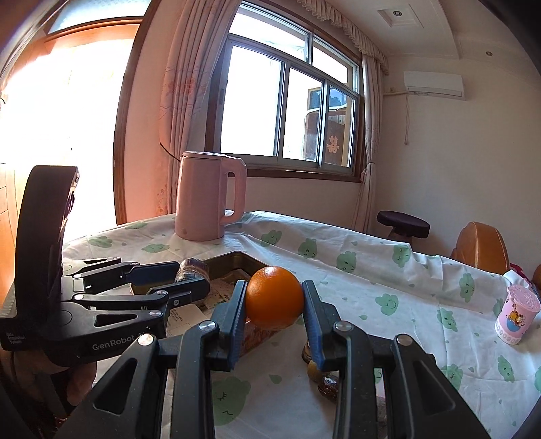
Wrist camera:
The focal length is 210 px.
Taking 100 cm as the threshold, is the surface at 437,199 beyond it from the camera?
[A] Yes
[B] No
A
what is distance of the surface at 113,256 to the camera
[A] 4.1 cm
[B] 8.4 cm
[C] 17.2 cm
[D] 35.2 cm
D
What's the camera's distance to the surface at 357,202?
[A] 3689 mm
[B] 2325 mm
B
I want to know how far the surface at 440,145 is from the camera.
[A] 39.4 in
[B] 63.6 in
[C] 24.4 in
B
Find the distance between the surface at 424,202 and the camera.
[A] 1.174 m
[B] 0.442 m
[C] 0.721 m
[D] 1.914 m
D
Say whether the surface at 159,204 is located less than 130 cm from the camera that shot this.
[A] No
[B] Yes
B
